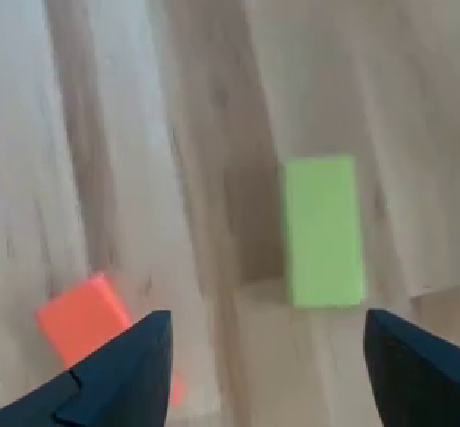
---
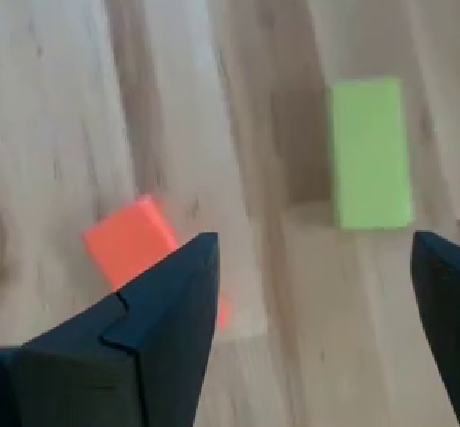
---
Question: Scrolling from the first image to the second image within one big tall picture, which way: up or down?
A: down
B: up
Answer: A: down

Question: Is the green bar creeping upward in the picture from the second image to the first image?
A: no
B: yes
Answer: A: no

